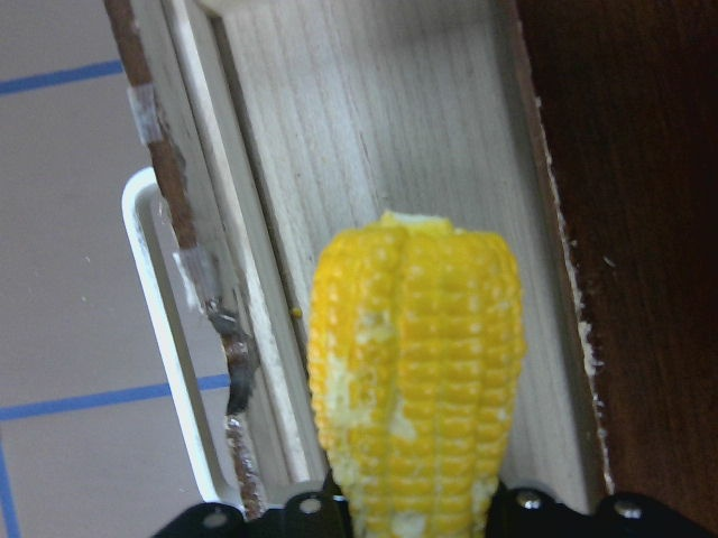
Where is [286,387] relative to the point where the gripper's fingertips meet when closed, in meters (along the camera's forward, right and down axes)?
(0.067, -0.045, -0.007)

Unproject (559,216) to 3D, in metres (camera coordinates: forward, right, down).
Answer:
(0.169, 0.064, -0.018)

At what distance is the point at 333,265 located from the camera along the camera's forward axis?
0.11m

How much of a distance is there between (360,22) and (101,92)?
0.744ft

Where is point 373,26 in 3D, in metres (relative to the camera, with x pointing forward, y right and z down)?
(0.249, 0.005, -0.117)

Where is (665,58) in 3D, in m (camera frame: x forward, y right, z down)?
(0.164, 0.096, -0.067)

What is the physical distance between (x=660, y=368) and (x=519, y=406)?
0.10 meters

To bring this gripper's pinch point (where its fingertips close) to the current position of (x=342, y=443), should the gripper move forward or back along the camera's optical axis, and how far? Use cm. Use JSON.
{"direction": "back", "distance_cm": 4.6}

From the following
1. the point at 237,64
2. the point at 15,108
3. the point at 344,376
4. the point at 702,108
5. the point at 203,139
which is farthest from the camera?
the point at 15,108

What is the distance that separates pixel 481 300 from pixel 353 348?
2.8 cm

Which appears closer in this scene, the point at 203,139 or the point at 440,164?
the point at 203,139

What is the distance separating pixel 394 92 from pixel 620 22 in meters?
0.11

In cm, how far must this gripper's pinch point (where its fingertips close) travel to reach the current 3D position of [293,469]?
8.8

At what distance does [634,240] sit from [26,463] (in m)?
0.44

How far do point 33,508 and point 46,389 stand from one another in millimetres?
96

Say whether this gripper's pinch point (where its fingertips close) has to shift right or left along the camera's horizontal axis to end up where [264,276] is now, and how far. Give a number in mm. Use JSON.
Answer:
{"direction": "left", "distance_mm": 56}

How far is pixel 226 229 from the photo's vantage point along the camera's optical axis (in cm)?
22.0

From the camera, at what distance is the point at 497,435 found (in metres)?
0.11

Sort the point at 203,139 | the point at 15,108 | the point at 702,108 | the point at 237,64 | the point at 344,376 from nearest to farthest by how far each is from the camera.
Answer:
1. the point at 344,376
2. the point at 702,108
3. the point at 203,139
4. the point at 237,64
5. the point at 15,108

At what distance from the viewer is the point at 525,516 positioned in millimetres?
111

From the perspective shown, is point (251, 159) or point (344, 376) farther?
point (251, 159)

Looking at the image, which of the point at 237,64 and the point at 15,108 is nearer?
the point at 237,64

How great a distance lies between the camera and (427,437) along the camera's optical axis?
0.11 meters

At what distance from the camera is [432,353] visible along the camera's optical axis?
105 mm

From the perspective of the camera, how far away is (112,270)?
38.5 centimetres

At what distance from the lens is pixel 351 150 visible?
0.26 meters

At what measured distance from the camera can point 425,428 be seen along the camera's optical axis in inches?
4.27
